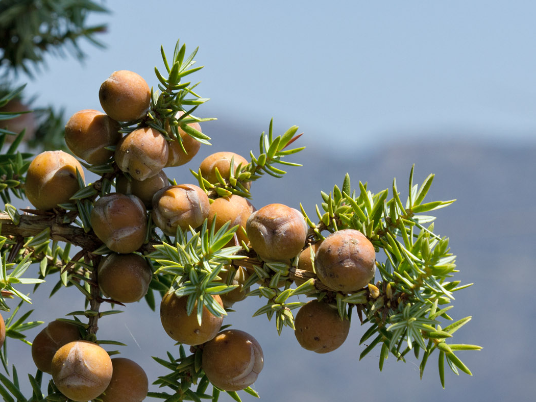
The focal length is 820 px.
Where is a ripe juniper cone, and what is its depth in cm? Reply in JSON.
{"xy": [346, 261], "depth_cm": 15.9}
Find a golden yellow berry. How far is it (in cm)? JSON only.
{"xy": [187, 321], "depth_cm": 16.5}
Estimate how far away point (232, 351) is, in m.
0.173
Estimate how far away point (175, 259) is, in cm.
16.3
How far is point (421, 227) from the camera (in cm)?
16.6
